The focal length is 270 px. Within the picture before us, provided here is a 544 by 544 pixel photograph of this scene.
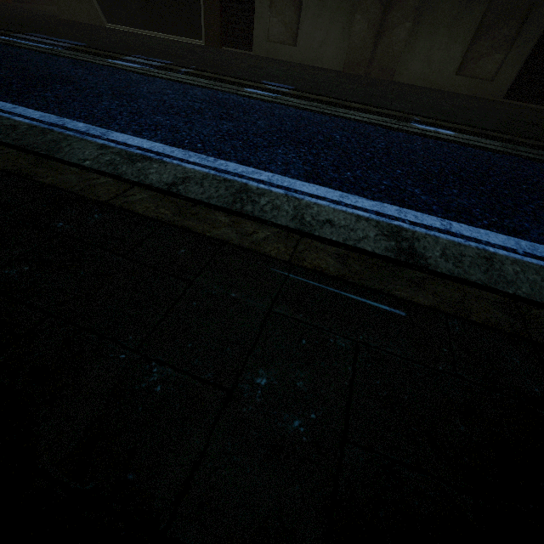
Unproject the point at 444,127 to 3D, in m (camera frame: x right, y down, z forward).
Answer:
(2.97, -2.49, 4.70)

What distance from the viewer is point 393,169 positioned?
287 centimetres

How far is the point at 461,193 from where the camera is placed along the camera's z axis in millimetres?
2613

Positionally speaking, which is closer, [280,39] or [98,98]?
[98,98]

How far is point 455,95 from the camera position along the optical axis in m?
7.52

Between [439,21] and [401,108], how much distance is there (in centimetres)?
467

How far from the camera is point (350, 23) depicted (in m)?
7.93

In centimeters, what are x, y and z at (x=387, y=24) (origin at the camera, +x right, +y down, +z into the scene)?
(322, -694, 761)

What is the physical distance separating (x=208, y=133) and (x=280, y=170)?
3.60 feet

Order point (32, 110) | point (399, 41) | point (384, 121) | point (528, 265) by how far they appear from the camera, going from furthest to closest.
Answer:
point (399, 41), point (384, 121), point (32, 110), point (528, 265)

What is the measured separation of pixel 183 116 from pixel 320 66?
25.2ft

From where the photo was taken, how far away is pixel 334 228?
1.92 meters

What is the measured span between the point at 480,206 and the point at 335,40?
8.70 meters

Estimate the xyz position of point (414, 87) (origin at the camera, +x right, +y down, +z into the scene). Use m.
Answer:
(4.10, -5.33, 7.84)

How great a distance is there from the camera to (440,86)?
8.10m

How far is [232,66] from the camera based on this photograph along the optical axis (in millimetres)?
6559

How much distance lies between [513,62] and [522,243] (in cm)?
888

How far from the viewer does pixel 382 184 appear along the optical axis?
2539mm

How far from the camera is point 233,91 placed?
4.76 meters

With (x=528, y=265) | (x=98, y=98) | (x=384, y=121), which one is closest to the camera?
(x=528, y=265)

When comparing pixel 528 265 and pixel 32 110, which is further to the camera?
pixel 32 110

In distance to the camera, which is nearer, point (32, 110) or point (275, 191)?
point (275, 191)

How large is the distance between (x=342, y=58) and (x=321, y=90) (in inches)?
168
